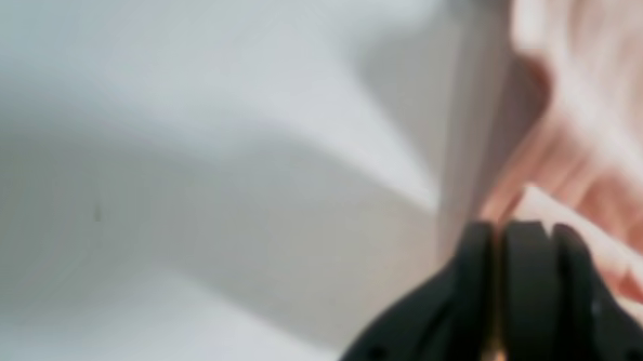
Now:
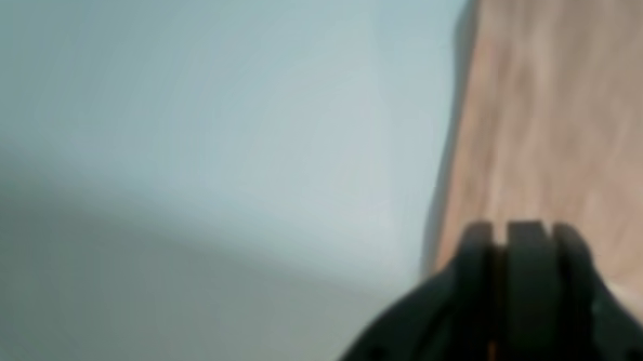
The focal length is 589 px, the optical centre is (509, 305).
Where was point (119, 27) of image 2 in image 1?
out of view
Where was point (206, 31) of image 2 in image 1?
out of view
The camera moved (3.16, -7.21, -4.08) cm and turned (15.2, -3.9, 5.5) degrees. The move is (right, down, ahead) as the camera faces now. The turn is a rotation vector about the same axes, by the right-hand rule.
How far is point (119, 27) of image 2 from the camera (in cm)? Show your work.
Match in image 1: out of view, so can't triangulate
Depth by eye ~ 20.3 cm
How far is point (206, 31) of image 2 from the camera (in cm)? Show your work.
Match in image 1: out of view, so can't triangulate
Depth by eye ~ 21.2 cm
